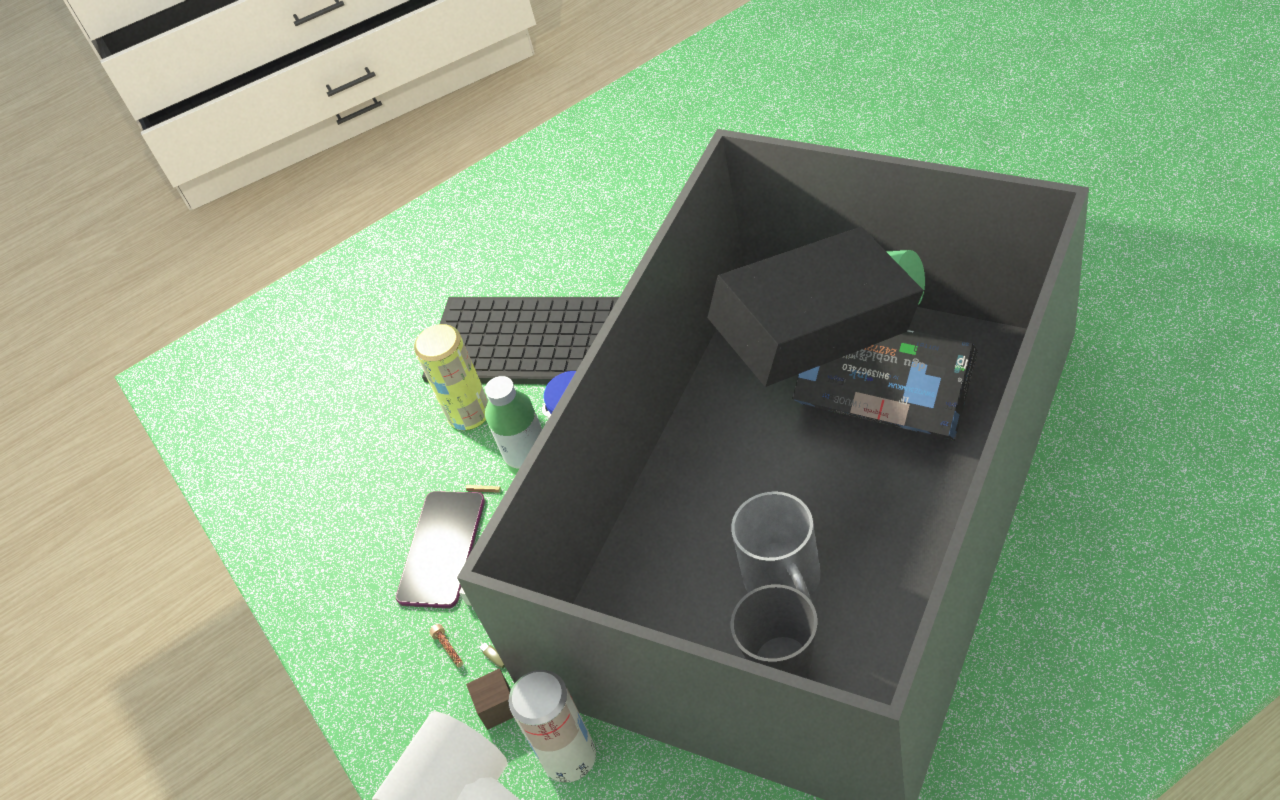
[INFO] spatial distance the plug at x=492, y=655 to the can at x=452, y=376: 32 cm
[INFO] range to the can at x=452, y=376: 151 cm
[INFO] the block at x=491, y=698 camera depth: 132 cm
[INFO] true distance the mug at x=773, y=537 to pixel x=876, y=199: 38 cm
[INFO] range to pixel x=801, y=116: 182 cm
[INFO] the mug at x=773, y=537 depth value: 140 cm
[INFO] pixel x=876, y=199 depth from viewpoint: 147 cm
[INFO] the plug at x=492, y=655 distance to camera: 139 cm
